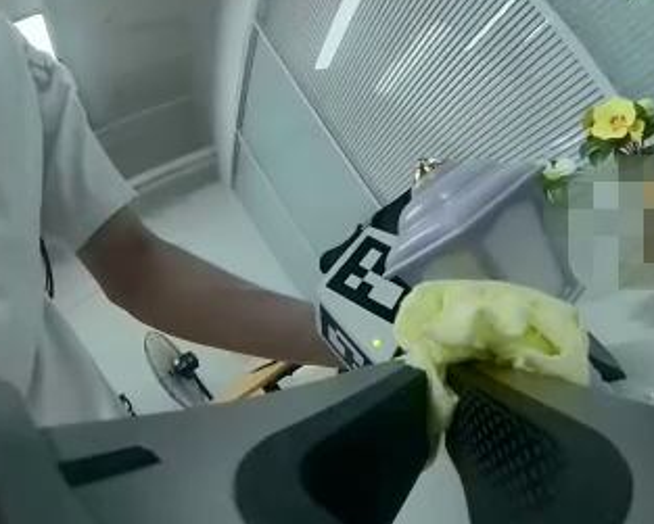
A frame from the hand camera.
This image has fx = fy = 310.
I'd like the distance from the camera to the bunched yellow cloth seen at (485, 324). Use a full sentence.
The bunched yellow cloth seen at (485, 324) lies at roughly 9.4 cm from the camera.
I'd like the distance from the camera to pixel (195, 161). Use a full sentence.
Pixel (195, 161) lies at roughly 333.7 cm from the camera.
I'd like the distance from the camera to pixel (164, 291). Use a full sentence.
Pixel (164, 291) lies at roughly 33.8 cm from the camera.
